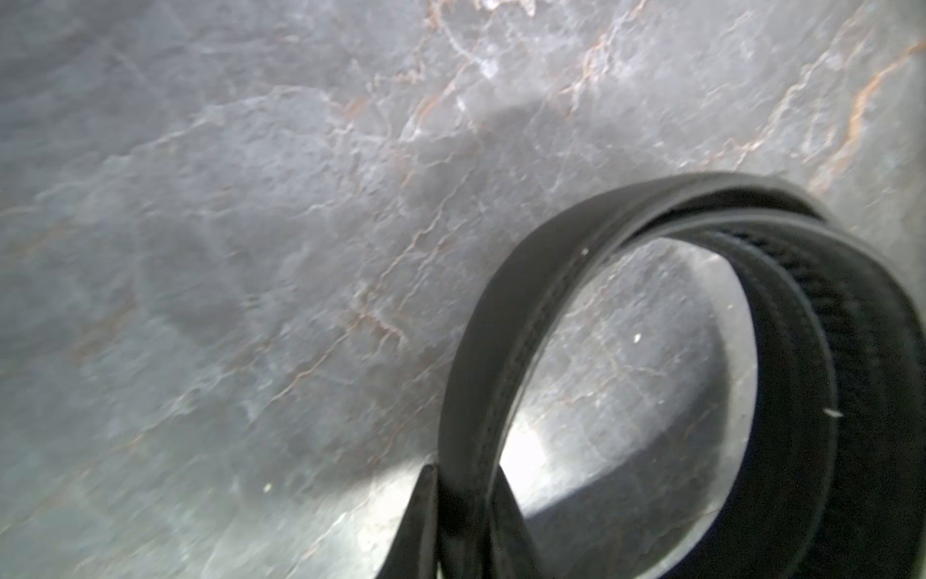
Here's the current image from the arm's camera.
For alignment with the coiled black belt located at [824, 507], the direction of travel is right.
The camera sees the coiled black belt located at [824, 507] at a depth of 13.1 centimeters.
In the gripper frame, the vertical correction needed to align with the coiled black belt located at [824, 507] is 4.3 centimeters down.
